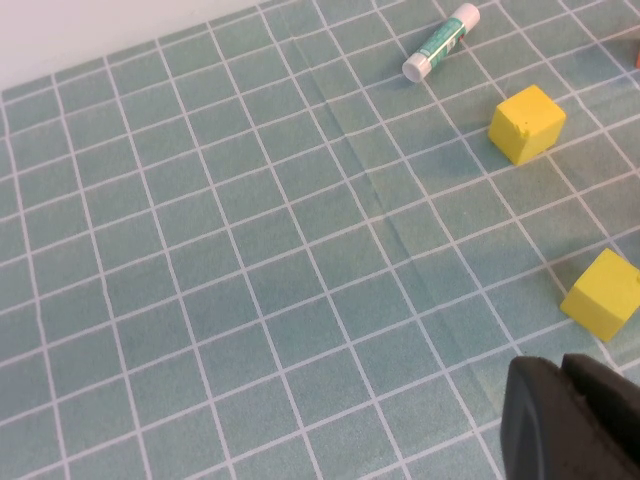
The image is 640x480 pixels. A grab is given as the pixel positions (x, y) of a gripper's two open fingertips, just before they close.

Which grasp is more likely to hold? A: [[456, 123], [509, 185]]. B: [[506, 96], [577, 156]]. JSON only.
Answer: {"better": "B", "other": "misses"}

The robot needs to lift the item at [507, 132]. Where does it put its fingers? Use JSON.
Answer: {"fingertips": [[479, 162], [565, 108]]}

